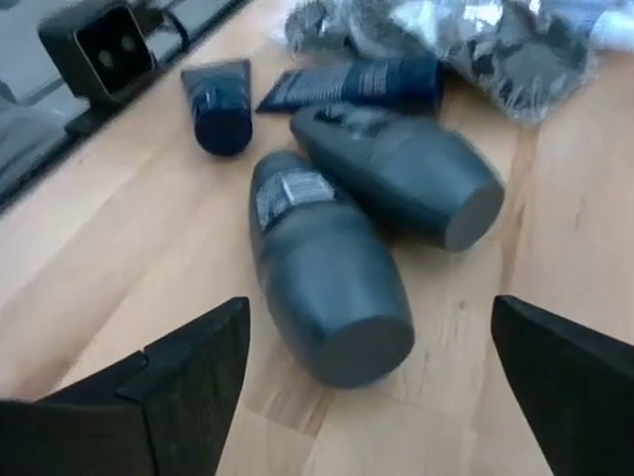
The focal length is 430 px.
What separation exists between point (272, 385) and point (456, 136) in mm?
113

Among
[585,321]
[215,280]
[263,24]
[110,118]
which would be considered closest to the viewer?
[585,321]

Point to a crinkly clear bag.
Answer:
(484, 32)

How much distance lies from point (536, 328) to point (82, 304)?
169 millimetres

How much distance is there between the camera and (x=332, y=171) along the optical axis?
17.7 centimetres

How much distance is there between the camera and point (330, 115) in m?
0.188

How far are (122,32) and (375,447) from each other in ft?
0.822

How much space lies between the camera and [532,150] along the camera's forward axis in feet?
0.688

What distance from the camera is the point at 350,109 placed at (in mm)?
187

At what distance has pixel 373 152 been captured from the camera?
0.534 ft

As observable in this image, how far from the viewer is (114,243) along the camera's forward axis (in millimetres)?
196

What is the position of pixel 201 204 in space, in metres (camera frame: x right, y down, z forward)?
(-0.055, -0.016, 0.207)

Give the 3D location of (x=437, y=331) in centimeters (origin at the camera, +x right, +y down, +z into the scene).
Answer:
(4.4, 3.4, 15.5)

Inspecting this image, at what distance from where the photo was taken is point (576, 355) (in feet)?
0.240

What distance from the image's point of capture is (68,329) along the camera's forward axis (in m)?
0.170

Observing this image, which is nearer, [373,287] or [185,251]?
[373,287]

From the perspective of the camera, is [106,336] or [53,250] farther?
[53,250]

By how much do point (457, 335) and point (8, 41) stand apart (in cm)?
276.5
